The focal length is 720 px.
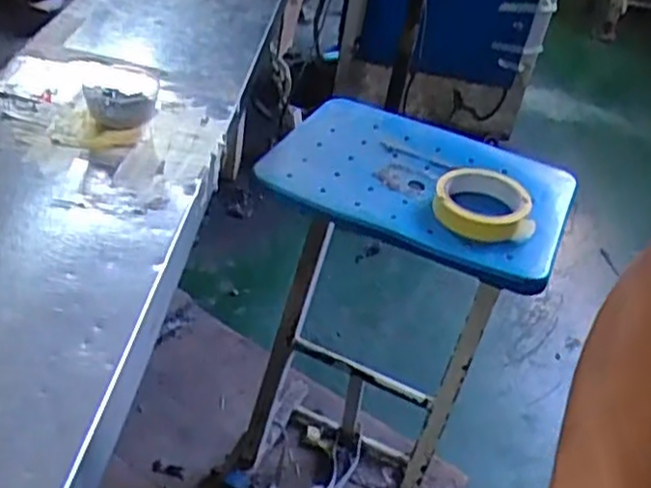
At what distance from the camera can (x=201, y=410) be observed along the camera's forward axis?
1.125 meters

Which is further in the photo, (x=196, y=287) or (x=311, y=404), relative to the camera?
(x=196, y=287)

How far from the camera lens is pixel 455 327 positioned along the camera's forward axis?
1734 millimetres

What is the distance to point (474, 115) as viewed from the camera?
227.0 cm

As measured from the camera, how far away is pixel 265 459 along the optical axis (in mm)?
1073

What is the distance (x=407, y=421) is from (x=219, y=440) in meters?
0.296

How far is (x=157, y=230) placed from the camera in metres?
0.529

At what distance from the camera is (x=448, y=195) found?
756 millimetres

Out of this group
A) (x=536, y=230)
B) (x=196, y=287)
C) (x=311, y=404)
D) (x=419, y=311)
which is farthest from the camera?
(x=419, y=311)

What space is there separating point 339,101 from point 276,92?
103.4 cm

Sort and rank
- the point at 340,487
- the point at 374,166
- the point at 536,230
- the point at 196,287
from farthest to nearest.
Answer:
the point at 196,287, the point at 340,487, the point at 374,166, the point at 536,230

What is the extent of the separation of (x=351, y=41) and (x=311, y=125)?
177.3cm

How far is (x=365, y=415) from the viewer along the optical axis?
1113 millimetres

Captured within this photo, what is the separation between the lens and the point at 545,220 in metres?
0.755

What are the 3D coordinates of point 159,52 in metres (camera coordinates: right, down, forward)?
(-0.176, -0.203, 0.761)

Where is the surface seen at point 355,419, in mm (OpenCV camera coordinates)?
(46, 268, 1108)

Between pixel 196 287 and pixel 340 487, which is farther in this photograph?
pixel 196 287

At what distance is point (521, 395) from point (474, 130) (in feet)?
3.668

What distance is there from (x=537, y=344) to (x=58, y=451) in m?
1.354

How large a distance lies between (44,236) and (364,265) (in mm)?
1227

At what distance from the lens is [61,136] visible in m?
0.589

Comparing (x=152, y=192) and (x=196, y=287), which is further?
(x=196, y=287)

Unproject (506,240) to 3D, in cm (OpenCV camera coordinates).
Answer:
(18.1, -0.3, 72.8)
